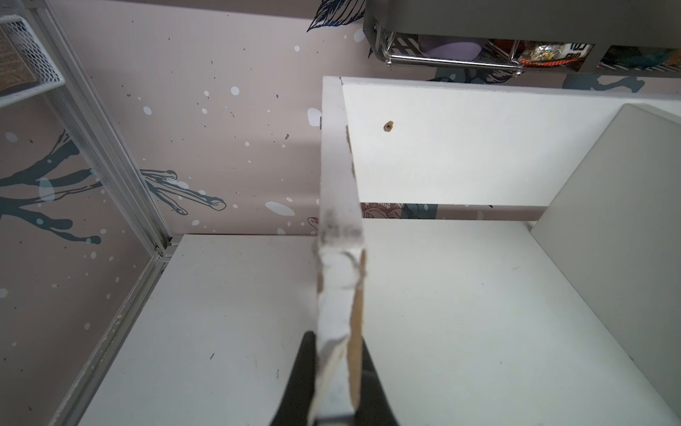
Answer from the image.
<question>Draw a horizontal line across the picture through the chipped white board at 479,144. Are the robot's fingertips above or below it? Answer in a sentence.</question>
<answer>In the picture, the robot's fingertips are below the chipped white board at 479,144.</answer>
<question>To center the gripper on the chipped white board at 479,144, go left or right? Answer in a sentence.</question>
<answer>In the photo, the chipped white board at 479,144 is found to the right of the gripper.</answer>
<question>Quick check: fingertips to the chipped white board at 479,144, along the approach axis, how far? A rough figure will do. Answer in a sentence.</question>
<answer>Only counting the approach direction, the chipped white board at 479,144 is forward of the fingertip plane by 9 cm.</answer>
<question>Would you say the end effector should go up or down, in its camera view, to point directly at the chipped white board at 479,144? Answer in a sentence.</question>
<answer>For the fingers to point right at the chipped white board at 479,144, the wrist-cam view says move up.</answer>
